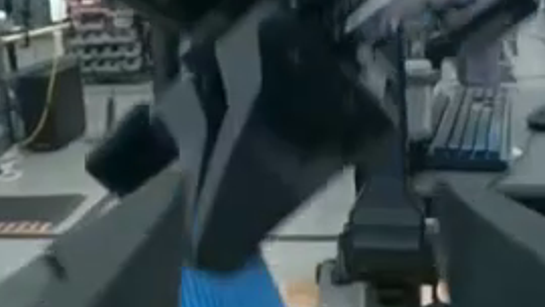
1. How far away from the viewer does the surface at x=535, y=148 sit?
104.2 centimeters
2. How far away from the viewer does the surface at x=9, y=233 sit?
315.4 centimeters
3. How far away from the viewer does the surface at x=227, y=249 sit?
17.2 centimeters
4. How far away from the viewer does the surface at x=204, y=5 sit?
23.4 centimeters
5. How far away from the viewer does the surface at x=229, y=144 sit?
18.3 centimeters
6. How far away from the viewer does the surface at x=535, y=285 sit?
7.2 centimeters
